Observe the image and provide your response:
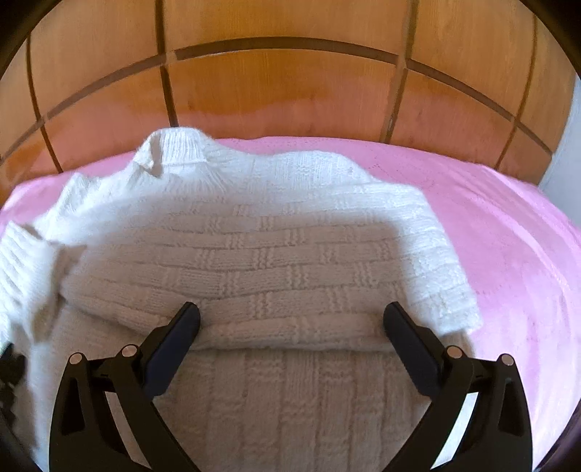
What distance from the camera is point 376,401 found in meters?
0.088

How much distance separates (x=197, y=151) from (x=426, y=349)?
0.258 m

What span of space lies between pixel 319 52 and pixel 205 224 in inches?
12.31

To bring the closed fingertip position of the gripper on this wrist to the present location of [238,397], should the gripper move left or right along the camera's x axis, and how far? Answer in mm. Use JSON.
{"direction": "left", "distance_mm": 27}

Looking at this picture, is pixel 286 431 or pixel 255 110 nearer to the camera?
pixel 286 431

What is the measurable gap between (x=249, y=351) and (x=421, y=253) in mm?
130

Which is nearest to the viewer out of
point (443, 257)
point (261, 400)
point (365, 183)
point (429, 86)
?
point (261, 400)

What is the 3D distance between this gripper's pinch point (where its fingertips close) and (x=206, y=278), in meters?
0.055

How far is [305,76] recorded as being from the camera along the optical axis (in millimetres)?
283

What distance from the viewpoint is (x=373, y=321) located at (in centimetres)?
11.1

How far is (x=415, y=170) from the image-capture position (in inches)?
10.75

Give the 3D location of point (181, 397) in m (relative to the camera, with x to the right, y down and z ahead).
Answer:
(-0.057, 0.083, 0.088)

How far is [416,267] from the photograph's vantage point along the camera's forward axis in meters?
0.133

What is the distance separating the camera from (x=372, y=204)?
0.570 feet

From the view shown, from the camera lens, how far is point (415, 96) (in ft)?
0.978

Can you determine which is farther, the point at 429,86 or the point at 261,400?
the point at 429,86

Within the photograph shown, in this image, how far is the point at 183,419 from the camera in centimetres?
7.9

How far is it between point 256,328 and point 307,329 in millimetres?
26

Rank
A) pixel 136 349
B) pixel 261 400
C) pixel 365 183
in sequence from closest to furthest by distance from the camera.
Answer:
pixel 136 349
pixel 261 400
pixel 365 183

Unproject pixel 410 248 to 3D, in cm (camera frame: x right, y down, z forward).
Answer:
(8.7, 0.4, 14.3)

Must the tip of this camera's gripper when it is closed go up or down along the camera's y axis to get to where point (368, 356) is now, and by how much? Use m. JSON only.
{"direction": "down", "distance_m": 0.025}

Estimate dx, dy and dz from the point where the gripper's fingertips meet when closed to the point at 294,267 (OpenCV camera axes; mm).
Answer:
(2, -21, 9)

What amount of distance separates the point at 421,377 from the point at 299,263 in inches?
3.84

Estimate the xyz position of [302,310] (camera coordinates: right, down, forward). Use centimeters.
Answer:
(0.7, 3.6, 11.6)

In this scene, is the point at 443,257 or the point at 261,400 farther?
the point at 443,257

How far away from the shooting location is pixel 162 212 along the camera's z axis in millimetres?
174

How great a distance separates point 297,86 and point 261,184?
226mm
